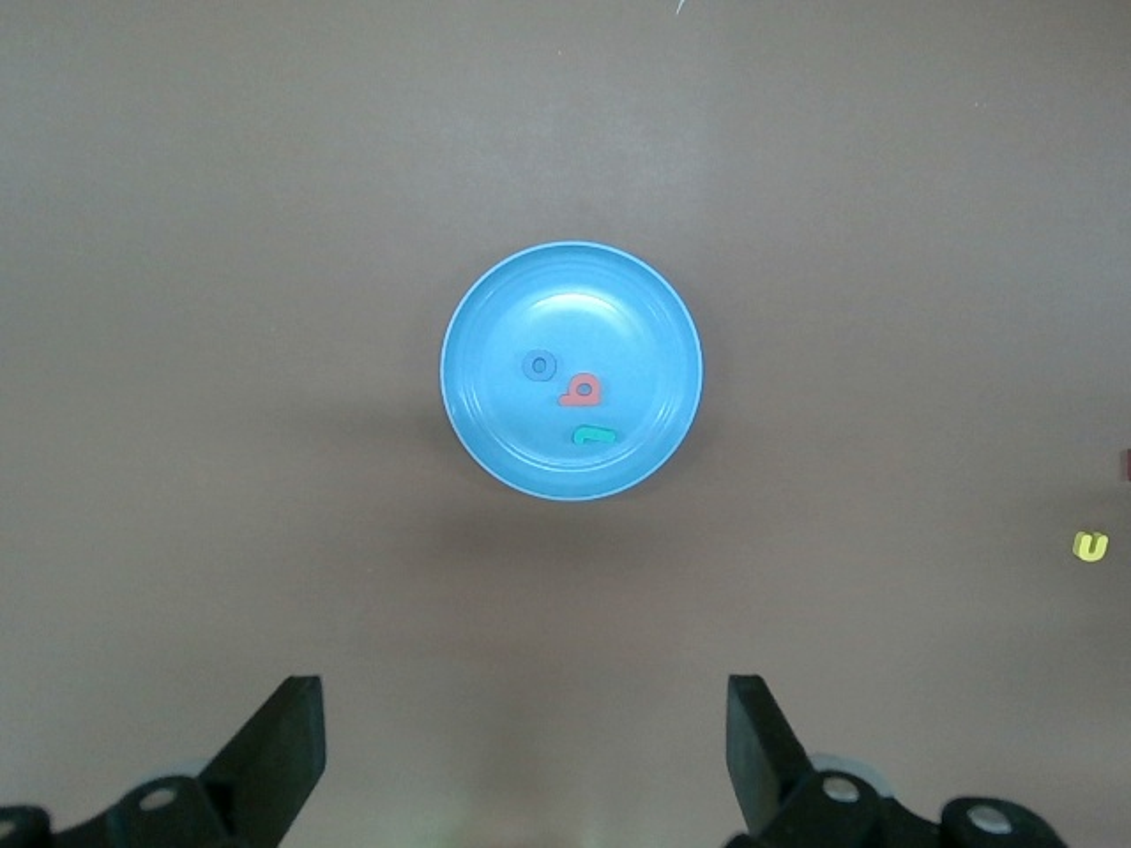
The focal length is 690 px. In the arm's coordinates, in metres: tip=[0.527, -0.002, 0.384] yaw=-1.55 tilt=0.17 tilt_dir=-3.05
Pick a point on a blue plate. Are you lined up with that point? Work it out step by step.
Blue plate: at (571, 363)
Spot straight below the gripper: (551, 385)
Gap right in the picture ≈ 0.016 m
Gap up in the picture ≈ 0.017 m
Picture right, in the arm's axes = (cos(yaw), sin(yaw)) = (cos(-1.55), sin(-1.55)) = (0.021, -1.000)
Picture up, in the arm's axes = (-sin(yaw), cos(yaw)) = (1.000, 0.021)
Move = gap right × picture right + gap up × picture up = 0.016 × (0.021, -1.000) + 0.017 × (1.000, 0.021) = (0.017, -0.016) m
New position = tip + move = (0.527, -0.002) + (0.017, -0.016) = (0.544, -0.018) m
Length of the move = √(0.017² + (-0.016)²) = 0.023 m
Lined up (within 0.02 m)? 0.023 ≥ 0.02, so no
